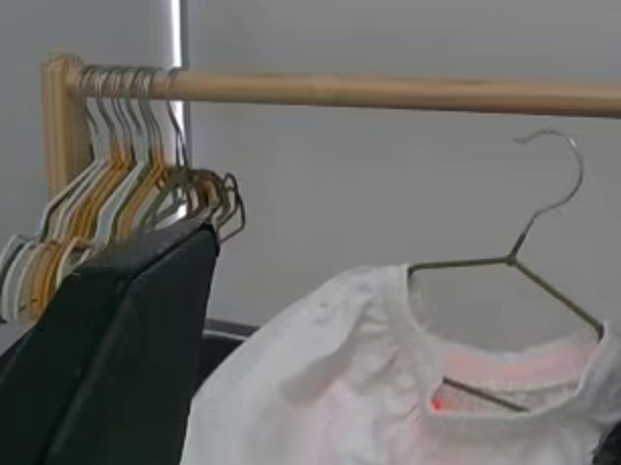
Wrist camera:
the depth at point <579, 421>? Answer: About 45.5cm.
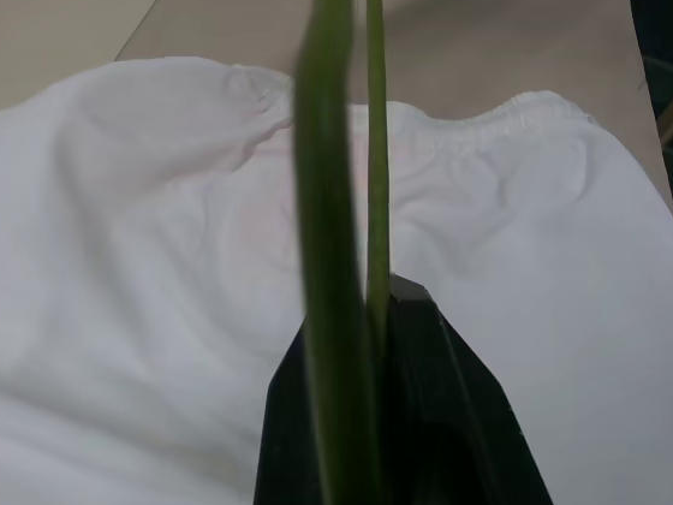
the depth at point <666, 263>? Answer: About 22.2cm.
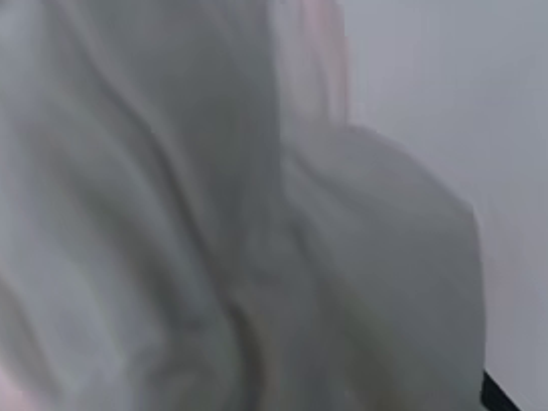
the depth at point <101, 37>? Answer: About 7.2cm.
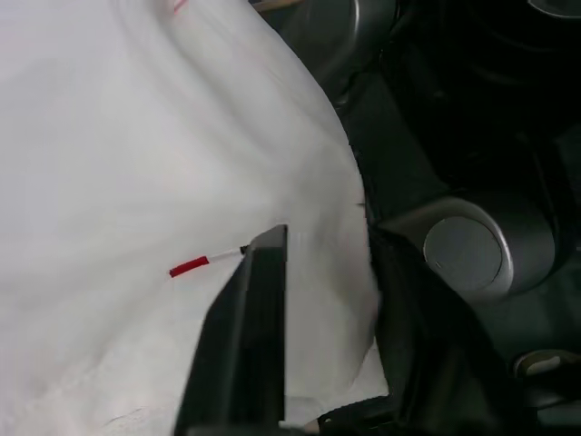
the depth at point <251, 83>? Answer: About 12.4cm.
